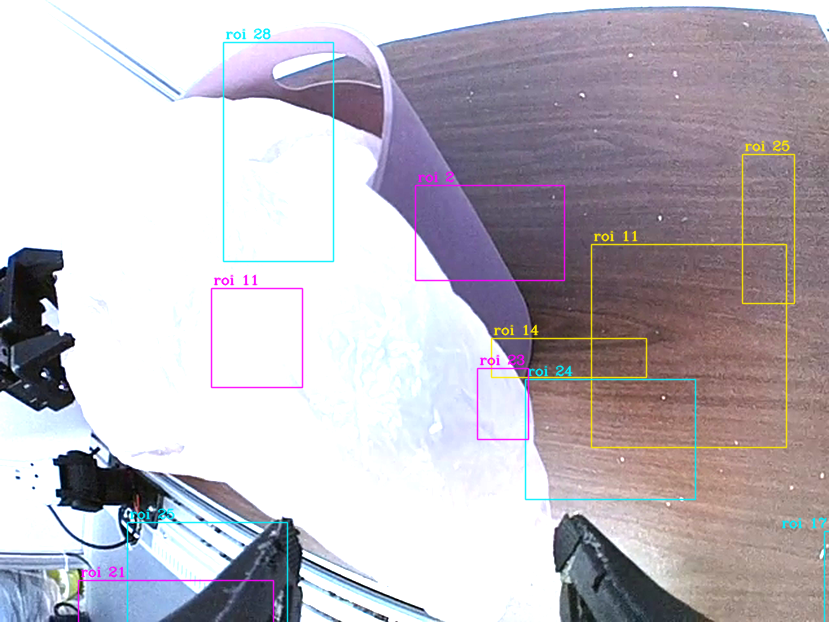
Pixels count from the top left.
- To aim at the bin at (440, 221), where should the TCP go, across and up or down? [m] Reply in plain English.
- 0.006m to the right and 0.047m up should do it.
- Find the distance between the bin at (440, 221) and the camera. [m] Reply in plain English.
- That's 0.184m.
